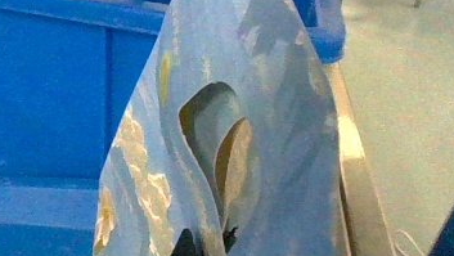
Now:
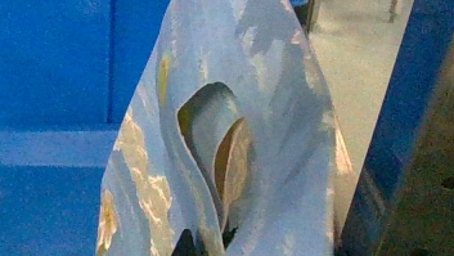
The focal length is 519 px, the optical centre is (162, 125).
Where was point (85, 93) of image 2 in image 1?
[79, 144]
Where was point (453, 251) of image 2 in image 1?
out of view
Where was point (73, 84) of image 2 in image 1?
[66, 134]
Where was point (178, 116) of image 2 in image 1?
moved
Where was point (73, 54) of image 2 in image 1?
[65, 103]
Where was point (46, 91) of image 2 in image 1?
[36, 141]
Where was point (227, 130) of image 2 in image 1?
moved
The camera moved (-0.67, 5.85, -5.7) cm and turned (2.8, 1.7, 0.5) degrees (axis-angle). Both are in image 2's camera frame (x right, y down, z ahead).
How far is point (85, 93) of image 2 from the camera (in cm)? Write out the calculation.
In image 1: (79, 144)
Lens distortion: small
Without the rotation = (79, 144) rotated by (-2.8, -1.7, -0.5) degrees = (63, 170)
Shift in y = 170 - 93 = 77 px
Pixels from centre = 170 - 125 = 45 px
Depth = (focal length * move down - pixels from centre * move ahead) / shift = (519 * 5.85 - 45 * (-5.7)) / 77 = (3036.15 - (-256.5)) / 77 = 3292.65 / 77 = 42.8 cm
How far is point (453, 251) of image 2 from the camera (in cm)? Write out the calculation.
In image 1: out of view, so can't triangulate
Depth ≈ 26.3 cm
